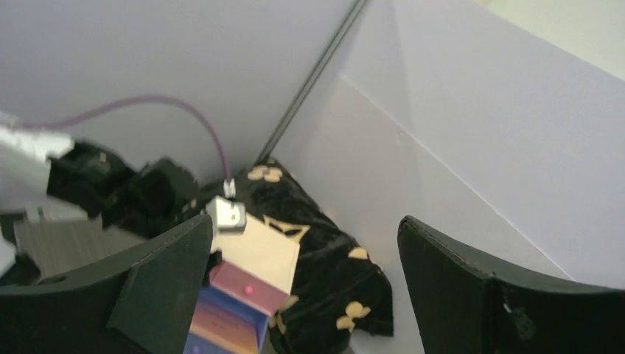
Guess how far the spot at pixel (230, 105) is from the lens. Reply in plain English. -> The spot at pixel (230, 105) sits 947 millimeters from the camera.
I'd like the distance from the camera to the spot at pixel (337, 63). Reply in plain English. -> The estimated depth of the spot at pixel (337, 63) from the camera is 1029 millimeters.
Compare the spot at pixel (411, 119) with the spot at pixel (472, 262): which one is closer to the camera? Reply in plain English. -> Weighing the spot at pixel (411, 119) against the spot at pixel (472, 262) for camera distance, the nearer is the spot at pixel (472, 262).
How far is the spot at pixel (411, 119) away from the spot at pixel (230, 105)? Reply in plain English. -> The straight-line distance between the spot at pixel (411, 119) and the spot at pixel (230, 105) is 525 millimeters.
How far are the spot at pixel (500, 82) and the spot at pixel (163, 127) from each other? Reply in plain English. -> The spot at pixel (163, 127) lies at a distance from the spot at pixel (500, 82) of about 861 millimeters.
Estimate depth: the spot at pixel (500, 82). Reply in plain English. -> The spot at pixel (500, 82) lies at roughly 746 millimeters from the camera.
